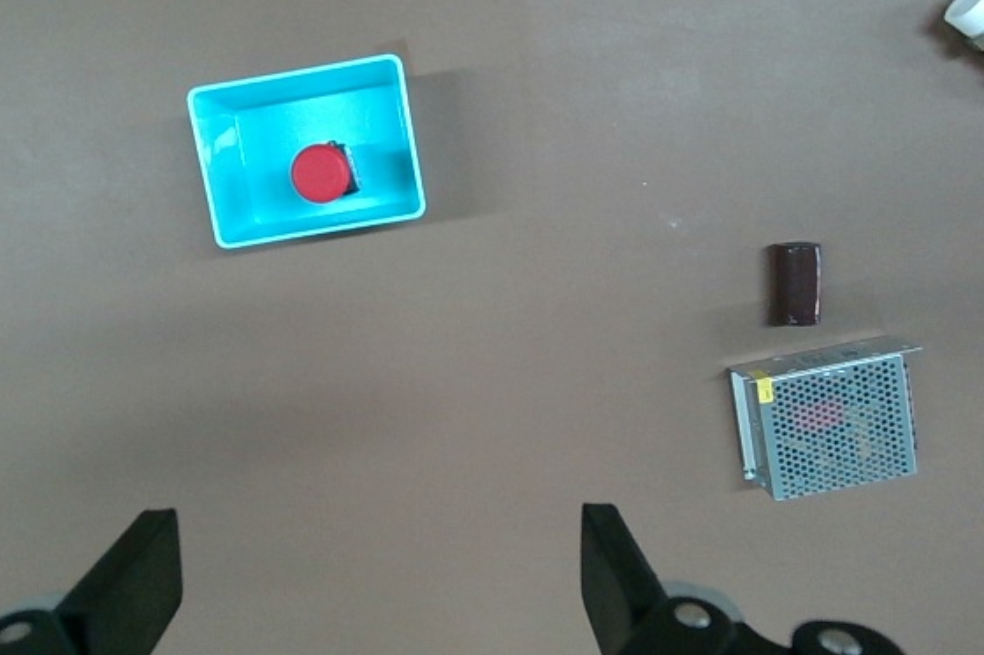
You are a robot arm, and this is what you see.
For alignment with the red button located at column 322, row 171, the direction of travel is left.
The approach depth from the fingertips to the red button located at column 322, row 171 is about 0.291 metres.
